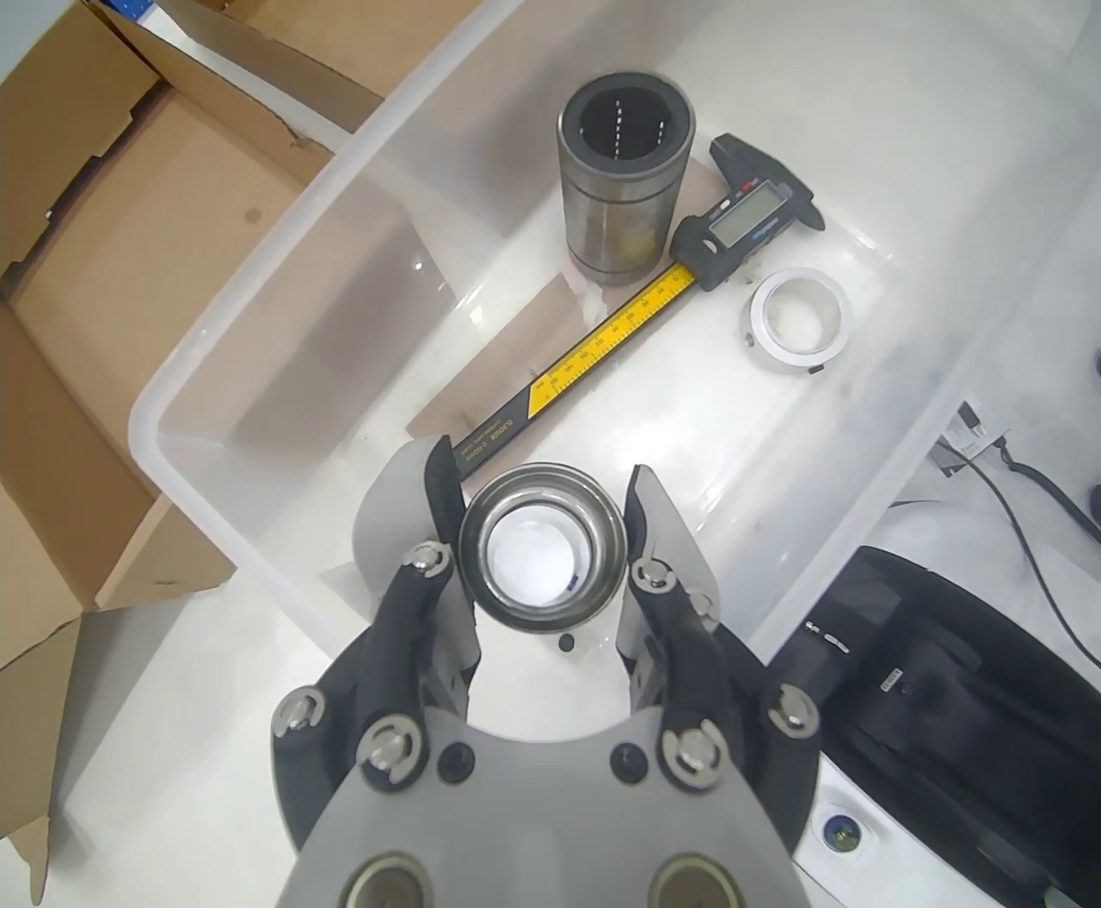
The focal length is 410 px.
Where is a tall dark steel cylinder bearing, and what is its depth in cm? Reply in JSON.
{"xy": [624, 175], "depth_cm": 14.5}
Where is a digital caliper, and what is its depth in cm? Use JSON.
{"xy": [641, 296], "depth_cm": 20.5}
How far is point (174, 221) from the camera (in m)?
0.249
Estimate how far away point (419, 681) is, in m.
0.074
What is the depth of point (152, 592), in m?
0.183
